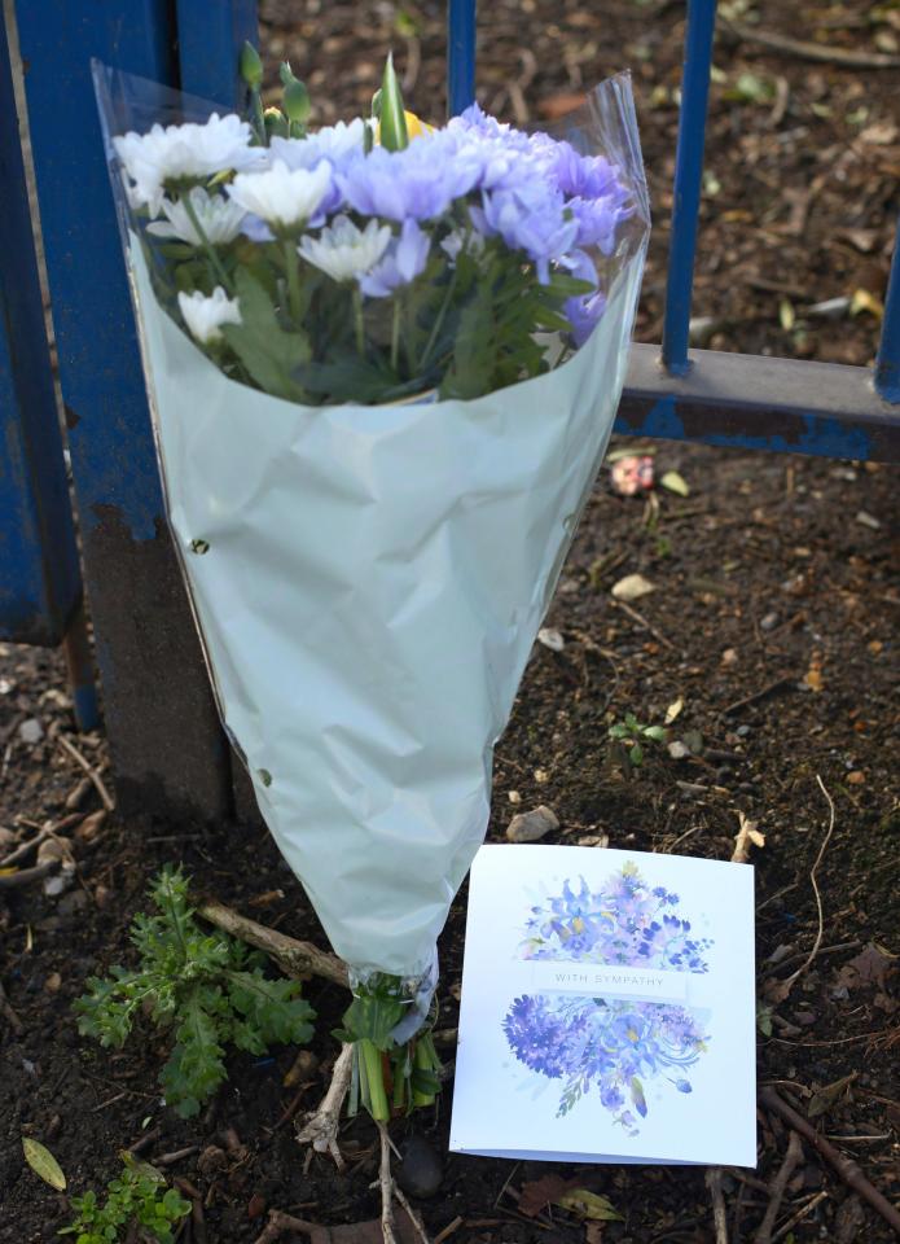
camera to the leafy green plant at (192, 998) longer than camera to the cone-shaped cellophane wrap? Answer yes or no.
Yes.
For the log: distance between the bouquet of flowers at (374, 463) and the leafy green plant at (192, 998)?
About 35.1cm.
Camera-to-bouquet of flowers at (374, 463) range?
About 89.6cm.
